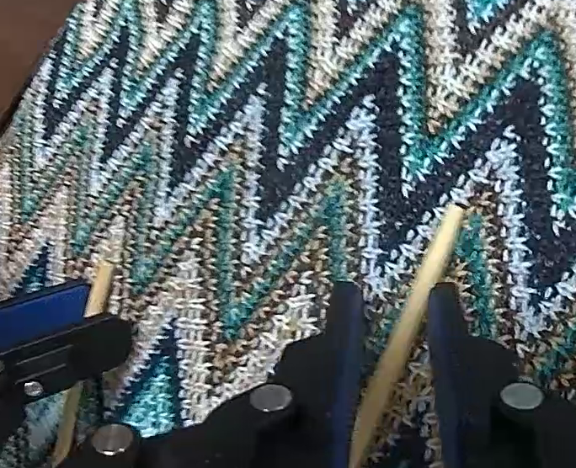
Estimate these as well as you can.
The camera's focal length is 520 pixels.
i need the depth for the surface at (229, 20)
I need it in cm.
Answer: 15.9 cm.
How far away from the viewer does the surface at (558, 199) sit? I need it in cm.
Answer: 10.7 cm.
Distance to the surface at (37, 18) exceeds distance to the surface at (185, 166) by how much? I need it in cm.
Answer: 10.4 cm.
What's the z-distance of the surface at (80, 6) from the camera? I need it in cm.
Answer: 19.8 cm.
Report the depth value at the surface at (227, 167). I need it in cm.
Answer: 14.9 cm.
